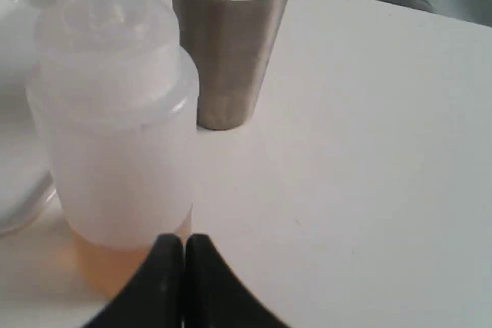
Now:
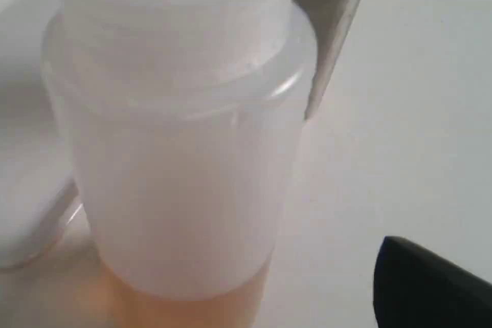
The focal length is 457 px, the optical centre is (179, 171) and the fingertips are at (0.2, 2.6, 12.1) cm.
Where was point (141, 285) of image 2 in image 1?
[94, 239]
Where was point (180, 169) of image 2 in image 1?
[111, 161]
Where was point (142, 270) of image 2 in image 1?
[92, 227]
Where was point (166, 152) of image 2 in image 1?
[102, 151]
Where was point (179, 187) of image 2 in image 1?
[111, 173]
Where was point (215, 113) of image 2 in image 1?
[130, 128]
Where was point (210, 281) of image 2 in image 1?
[138, 234]
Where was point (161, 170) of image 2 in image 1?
[99, 162]
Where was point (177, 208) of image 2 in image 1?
[111, 186]
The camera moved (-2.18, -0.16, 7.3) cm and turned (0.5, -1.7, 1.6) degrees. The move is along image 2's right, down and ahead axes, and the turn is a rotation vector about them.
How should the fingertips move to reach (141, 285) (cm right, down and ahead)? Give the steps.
Match in image 1: (94, 239)
Lens distortion: small
With the camera's turn undone = (94, 239) rotated by (-0.5, 1.7, -1.6) degrees = (110, 245)
Parallax in y = 245 - 285 = -40 px
Pixels from centre = 245 - 171 = 74 px
Depth = (focal length · move down - pixels from centre · move ahead) / parallax = (457 · (-0.16) - 74 · 7.3) / (-40) = (-73.12 - 540.2) / (-40) = -613.32 / (-40) = 15.3 cm
Right of the camera = (x - centre x) · depth / focal length = (141 - 179) · 15.3 / 457 = -1.3 cm
Down from the camera = (y - centre y) · depth / focal length = (285 - 171) · 15.3 / 457 = 3.8 cm
Offset = (right, down, depth) - fingertips = (-1.3, 3.8, 15.3) - (0.2, 2.6, 12.1) = (-1.5, 1.2, 3.2) cm
Would closing now pinch that exact spot? no
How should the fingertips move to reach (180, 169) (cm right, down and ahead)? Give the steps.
Match in image 1: (111, 161)
Lens distortion: small
With the camera's turn undone = (111, 161) rotated by (-0.5, 1.7, -1.6) degrees = (125, 167)
Parallax in x = 125 - 180 = -55 px
Pixels from centre = 125 - 179 = -54 px
Depth = (focal length · move right - pixels from centre · move ahead) / parallax = (457 · (-2.18) - (-54) · 7.3) / (-55) = (-996.26 - (-394.2)) / (-55) = -602.06 / (-55) = 10.9 cm
Right of the camera = (x - centre x) · depth / focal length = (180 - 179) · 10.9 / 457 = 0.0 cm
Down from the camera = (y - centre y) · depth / focal length = (169 - 171) · 10.9 / 457 = 0.0 cm
Offset = (right, down, depth) - fingertips = (0.0, 0.0, 10.9) - (0.2, 2.6, 12.1) = (-0.2, -2.6, -1.2) cm
Would closing now pinch that exact spot? no
